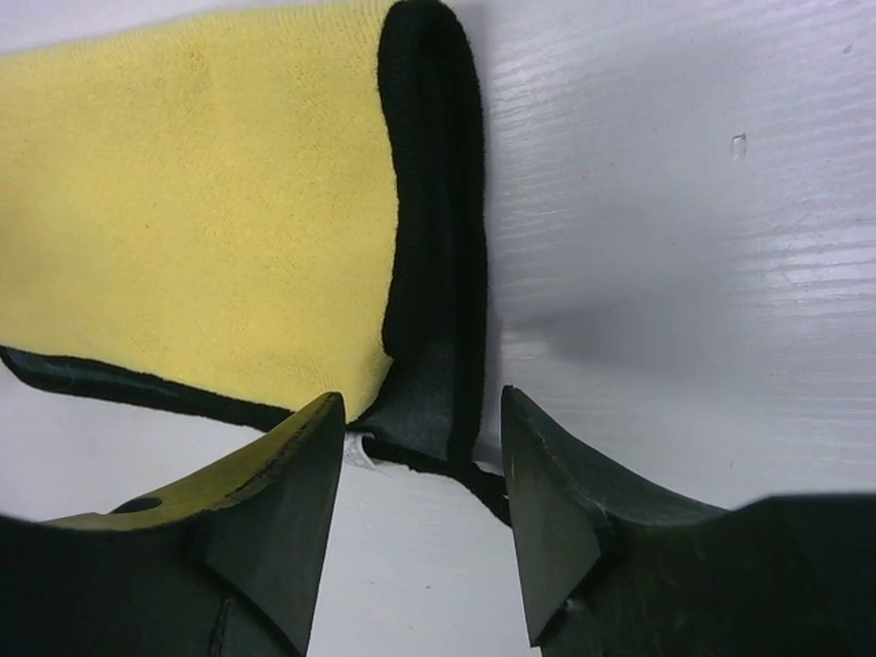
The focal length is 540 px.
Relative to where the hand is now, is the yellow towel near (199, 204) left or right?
left
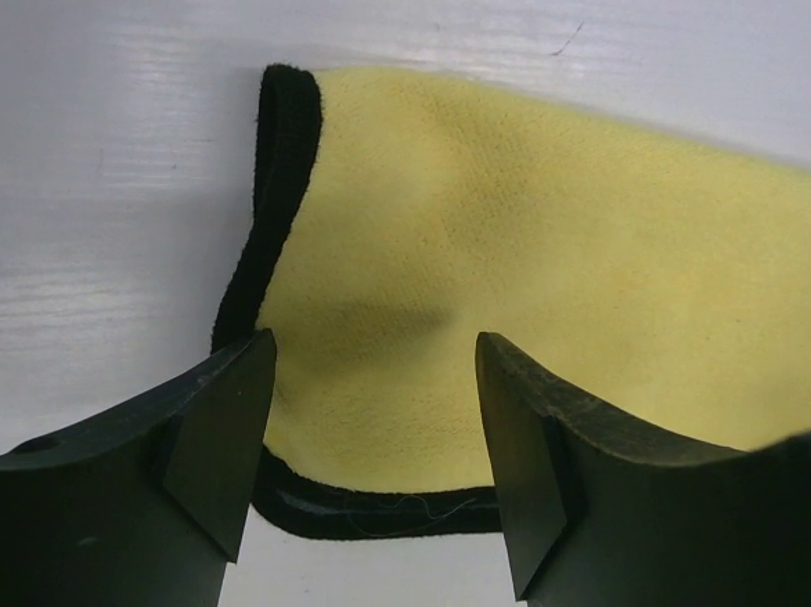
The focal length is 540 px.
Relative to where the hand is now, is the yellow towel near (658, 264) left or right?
right
